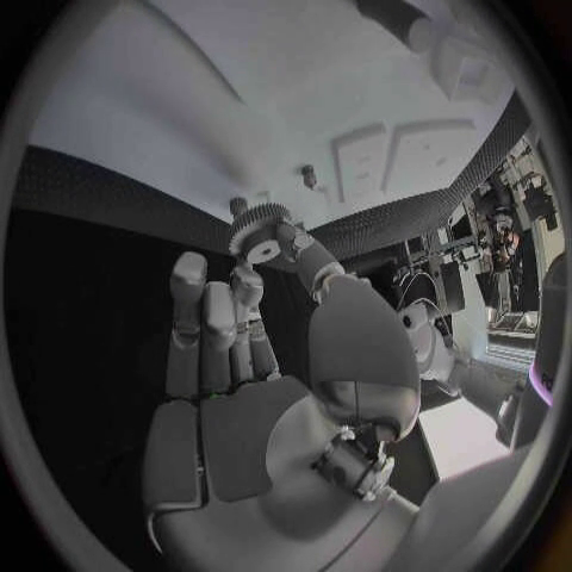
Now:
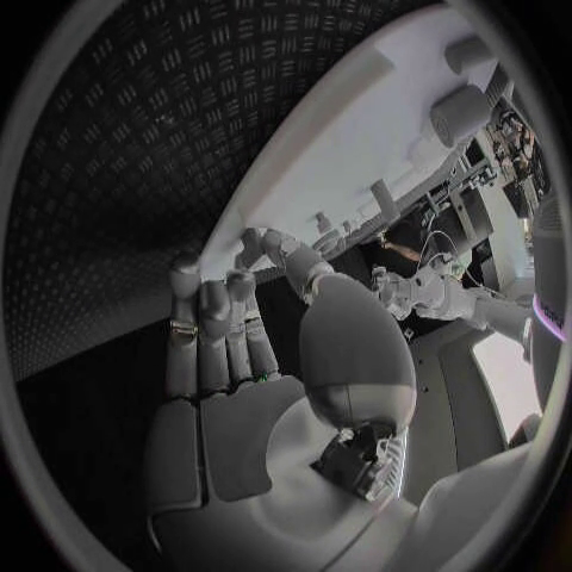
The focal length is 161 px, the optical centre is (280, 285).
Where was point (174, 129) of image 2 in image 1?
moved
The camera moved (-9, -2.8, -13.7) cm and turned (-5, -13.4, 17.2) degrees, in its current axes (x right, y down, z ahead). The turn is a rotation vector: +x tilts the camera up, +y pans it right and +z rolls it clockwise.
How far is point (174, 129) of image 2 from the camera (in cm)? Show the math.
Match in image 1: it moved, so can't triangulate
Estimated depth: about 4.2 cm
